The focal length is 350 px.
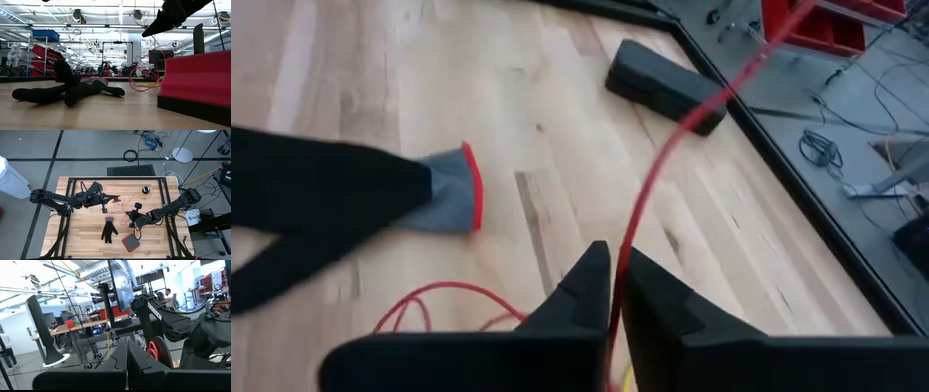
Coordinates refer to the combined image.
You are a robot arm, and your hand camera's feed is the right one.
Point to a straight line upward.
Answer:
[744, 65]

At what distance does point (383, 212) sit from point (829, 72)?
4.169 meters

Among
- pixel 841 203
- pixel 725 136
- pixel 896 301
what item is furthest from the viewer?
pixel 841 203

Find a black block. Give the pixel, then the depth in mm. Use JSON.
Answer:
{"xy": [668, 81], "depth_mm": 439}

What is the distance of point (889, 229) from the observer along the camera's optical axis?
202.1 centimetres

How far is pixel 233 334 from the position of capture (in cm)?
18.1

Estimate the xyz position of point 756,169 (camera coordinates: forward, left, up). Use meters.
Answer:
(0.463, -0.230, 0.037)

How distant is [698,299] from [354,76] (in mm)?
357

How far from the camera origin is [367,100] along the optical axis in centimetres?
30.3

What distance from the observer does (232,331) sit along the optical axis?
18.2 cm

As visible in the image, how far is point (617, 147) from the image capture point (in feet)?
1.265

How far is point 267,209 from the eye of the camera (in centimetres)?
21.2

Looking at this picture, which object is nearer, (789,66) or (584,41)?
(584,41)

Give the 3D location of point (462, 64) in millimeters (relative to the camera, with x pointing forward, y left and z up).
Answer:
(377, 128, 143)

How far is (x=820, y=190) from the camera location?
6.617 feet

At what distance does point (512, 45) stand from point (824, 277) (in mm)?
448

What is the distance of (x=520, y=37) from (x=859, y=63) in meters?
4.647

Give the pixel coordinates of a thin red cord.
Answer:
(661, 163)

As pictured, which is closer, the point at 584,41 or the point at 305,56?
the point at 305,56

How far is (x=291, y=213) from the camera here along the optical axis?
21.6 cm
